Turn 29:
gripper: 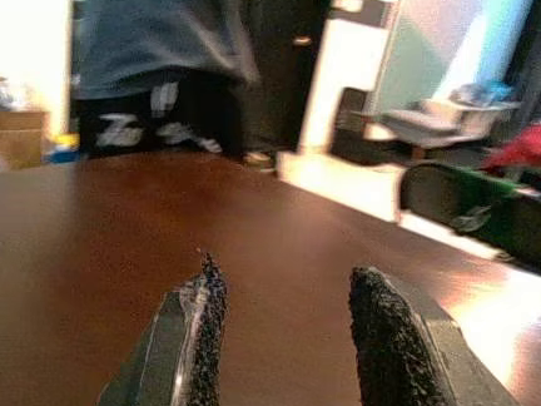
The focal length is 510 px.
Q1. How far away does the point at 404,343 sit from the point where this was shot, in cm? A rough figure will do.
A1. 8

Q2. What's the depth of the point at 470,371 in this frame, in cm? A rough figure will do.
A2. 8

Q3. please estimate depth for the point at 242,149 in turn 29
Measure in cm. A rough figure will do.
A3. 94

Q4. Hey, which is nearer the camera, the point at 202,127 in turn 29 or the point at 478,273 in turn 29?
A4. point at 478,273 in turn 29

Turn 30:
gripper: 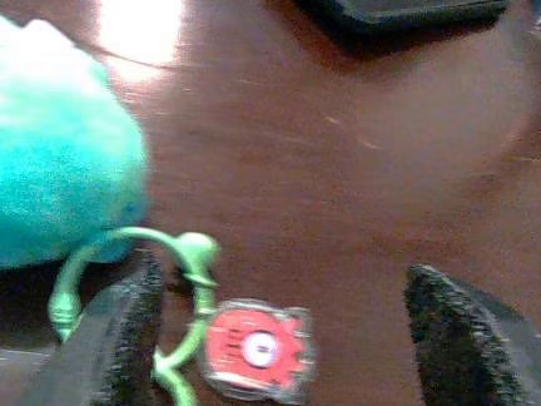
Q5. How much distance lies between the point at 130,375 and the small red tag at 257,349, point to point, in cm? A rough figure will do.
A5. 6

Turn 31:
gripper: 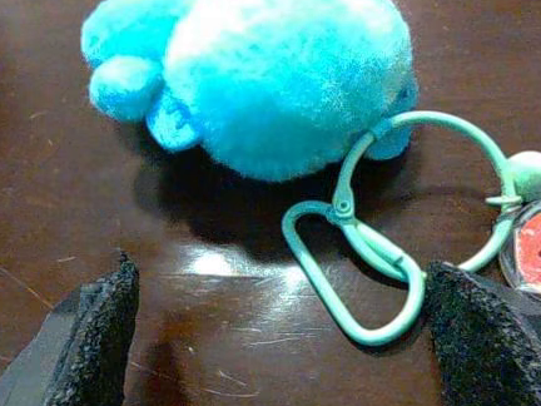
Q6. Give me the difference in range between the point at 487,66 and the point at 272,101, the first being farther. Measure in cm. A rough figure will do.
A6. 4

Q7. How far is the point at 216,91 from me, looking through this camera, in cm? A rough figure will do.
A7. 11

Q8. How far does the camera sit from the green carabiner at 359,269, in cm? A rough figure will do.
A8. 12

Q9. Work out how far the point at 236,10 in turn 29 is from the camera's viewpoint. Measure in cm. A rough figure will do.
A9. 89

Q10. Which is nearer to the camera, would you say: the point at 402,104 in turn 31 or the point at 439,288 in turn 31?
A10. point at 439,288 in turn 31

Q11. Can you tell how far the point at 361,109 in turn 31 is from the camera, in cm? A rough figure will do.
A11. 12

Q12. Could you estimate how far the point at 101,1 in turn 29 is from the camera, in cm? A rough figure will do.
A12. 84

